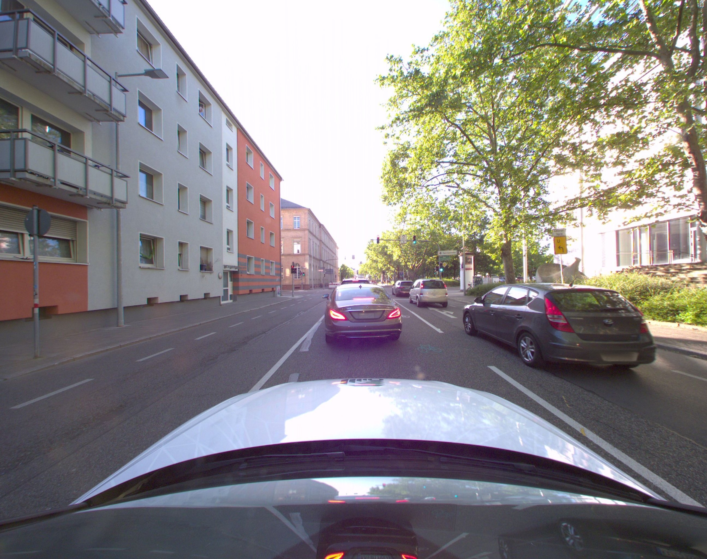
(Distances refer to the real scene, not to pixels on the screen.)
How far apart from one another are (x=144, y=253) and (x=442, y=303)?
14.5m

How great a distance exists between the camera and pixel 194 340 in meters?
7.34

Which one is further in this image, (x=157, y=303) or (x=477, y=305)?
(x=157, y=303)

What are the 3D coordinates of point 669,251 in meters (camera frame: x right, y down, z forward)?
(22.09, -1.88, 18.80)

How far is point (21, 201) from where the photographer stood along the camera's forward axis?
668cm

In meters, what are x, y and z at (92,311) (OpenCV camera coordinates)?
(-8.59, 1.07, 8.54)

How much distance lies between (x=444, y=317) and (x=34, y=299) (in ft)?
41.0

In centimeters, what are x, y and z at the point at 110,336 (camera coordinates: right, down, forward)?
(-721, 169, 769)

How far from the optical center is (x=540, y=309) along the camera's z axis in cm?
449

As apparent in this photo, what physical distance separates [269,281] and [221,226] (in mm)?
8912

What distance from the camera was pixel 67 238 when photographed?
7961 millimetres

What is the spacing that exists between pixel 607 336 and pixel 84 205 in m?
13.1

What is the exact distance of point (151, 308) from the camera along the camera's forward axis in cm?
1094

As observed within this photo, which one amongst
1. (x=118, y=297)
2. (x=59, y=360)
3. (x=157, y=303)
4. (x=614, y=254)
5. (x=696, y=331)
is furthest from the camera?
(x=614, y=254)

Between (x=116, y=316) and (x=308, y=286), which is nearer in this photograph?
(x=116, y=316)

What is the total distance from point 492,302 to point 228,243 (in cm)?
1662

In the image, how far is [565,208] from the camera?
1399cm

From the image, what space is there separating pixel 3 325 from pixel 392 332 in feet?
30.7

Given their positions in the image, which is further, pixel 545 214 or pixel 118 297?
pixel 545 214

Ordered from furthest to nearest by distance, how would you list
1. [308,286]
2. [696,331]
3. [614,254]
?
[308,286] → [614,254] → [696,331]

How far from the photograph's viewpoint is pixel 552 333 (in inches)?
166

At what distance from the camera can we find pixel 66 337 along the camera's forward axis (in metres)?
7.44

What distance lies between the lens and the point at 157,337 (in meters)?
7.99
